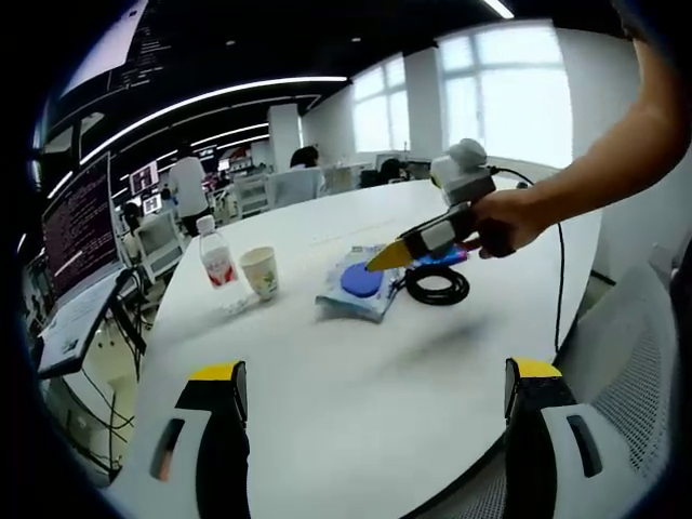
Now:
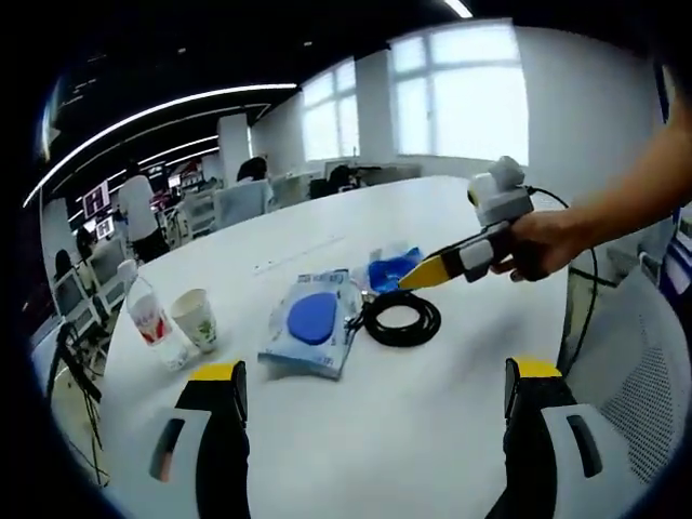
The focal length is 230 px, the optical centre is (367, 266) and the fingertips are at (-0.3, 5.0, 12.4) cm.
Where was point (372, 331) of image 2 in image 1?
[412, 292]
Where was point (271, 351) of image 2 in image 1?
[328, 297]
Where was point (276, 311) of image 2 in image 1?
[331, 272]
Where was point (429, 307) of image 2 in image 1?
[461, 278]
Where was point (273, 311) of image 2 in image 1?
[328, 271]
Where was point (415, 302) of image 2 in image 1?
[449, 273]
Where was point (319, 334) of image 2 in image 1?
[367, 290]
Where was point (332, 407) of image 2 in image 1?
[373, 347]
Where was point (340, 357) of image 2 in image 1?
[383, 307]
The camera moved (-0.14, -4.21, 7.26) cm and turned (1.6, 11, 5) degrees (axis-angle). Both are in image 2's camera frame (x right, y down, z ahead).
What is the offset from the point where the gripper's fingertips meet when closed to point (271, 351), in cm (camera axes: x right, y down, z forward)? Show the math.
In image 1: (328, 297)
Lens distortion: too large to triangulate
Estimated depth ≈ 24.9 cm
Right of the camera ≈ -11.7 cm
Down from the camera ≈ 10.4 cm
Offset = (right, down, depth) − fingertips = (-11.7, 10.4, 24.9) − (-0.3, 5.0, 12.4) = (-11.4, 5.4, 12.5) cm
Between the fingers? no
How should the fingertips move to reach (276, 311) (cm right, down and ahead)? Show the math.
In image 1: (331, 272)
Lens distortion: too large to triangulate
Estimated depth ≈ 34.2 cm
Right of the camera ≈ -14.7 cm
Down from the camera ≈ 7.3 cm
Offset = (right, down, depth) − fingertips = (-14.7, 7.3, 34.2) − (-0.3, 5.0, 12.4) = (-14.4, 2.3, 21.8) cm
Between the fingers? no
